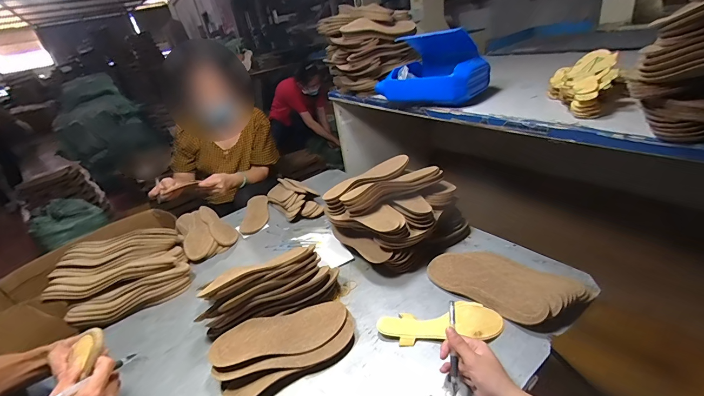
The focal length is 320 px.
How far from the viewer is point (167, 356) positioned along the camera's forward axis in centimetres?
67.7

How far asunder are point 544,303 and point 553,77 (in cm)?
53.9

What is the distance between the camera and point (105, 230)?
1551 mm

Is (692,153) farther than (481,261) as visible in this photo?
No

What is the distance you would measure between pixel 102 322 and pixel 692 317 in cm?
160.7

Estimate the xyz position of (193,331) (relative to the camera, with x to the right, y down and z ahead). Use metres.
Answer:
(-0.355, 0.299, 0.724)

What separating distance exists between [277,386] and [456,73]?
768 millimetres

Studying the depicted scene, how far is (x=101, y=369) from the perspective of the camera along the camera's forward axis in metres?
0.44

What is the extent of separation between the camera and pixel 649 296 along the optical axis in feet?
3.35

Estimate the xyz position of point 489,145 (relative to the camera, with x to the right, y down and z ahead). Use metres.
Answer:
(0.609, -0.233, 1.428)

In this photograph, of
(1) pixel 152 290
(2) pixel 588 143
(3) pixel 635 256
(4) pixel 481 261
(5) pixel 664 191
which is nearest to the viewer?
(2) pixel 588 143

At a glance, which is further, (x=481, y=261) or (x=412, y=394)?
(x=481, y=261)

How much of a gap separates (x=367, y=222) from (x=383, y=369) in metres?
0.29

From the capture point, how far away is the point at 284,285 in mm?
694

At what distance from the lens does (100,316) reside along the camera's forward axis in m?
0.77

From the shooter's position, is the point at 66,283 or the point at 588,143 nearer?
the point at 588,143

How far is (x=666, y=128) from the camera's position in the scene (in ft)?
1.56

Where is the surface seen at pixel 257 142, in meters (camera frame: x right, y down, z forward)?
(-0.400, -0.237, 1.368)

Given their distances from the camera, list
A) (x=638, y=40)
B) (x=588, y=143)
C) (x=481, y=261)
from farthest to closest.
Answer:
(x=638, y=40) > (x=481, y=261) > (x=588, y=143)

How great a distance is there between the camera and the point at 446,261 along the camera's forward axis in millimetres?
734

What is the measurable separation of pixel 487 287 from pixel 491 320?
0.211ft

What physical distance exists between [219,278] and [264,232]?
0.37 metres

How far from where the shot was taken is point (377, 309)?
68.4 centimetres
